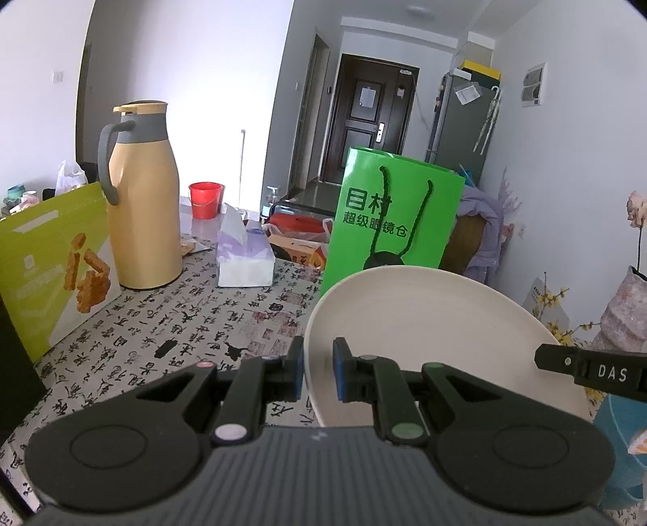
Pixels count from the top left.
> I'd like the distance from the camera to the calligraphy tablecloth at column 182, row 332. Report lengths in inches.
Roughly 16.9 inches from the viewpoint.
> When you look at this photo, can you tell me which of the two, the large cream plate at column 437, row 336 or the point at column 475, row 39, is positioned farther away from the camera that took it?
It would be the point at column 475, row 39.
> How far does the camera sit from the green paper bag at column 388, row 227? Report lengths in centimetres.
45.7 centimetres or so.
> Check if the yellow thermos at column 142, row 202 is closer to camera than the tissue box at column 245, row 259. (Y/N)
Y
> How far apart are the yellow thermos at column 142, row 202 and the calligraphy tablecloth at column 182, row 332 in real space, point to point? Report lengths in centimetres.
That's roughly 22.1 centimetres.
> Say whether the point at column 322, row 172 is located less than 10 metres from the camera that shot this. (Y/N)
Y
